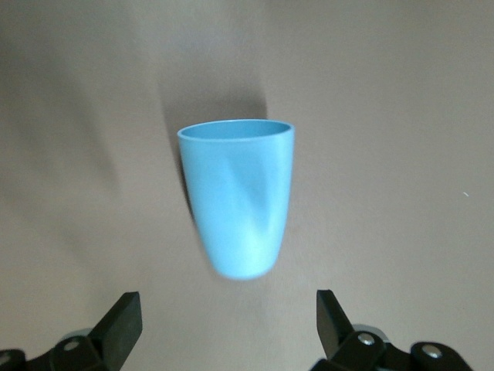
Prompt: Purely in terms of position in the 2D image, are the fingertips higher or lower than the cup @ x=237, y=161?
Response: lower

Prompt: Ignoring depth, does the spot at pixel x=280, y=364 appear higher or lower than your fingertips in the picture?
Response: lower

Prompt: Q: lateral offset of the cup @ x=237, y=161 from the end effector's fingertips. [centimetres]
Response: 0.4 right

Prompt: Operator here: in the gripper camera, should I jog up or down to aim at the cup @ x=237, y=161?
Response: up

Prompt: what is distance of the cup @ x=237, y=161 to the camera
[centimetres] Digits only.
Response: 19.7

